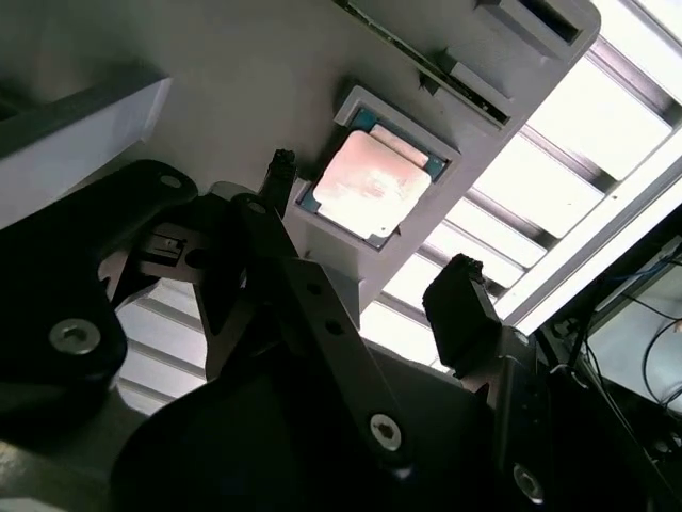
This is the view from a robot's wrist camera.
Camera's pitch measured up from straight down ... 35°
